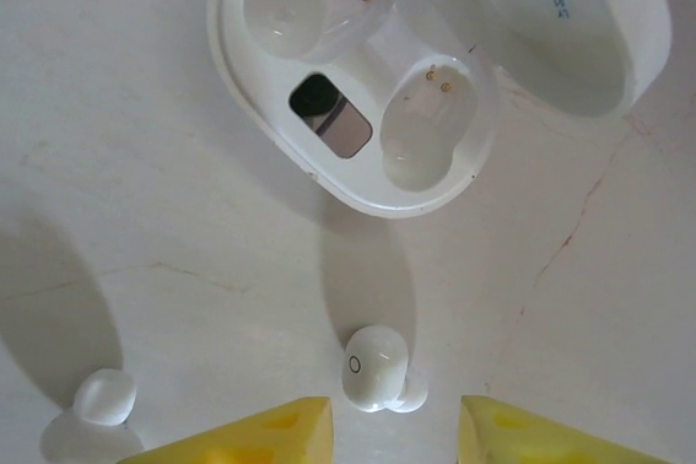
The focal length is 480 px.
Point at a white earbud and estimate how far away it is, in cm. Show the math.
Position in the image: (375, 368)
Endpoints: (384, 327), (384, 408)
Size in pixels = 408 - 327 = 81 px
Actual size ≈ 2.0 cm
Depth = focal length * actual size / size in pixels = 480 * 2.0 / 81 = 11.9 cm
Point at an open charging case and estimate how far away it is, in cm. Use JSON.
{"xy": [356, 188], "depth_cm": 9.2}
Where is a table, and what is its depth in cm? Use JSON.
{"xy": [688, 323], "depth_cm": 15.7}
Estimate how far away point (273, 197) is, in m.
0.106
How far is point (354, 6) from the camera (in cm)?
8.3
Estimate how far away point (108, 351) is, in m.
0.107
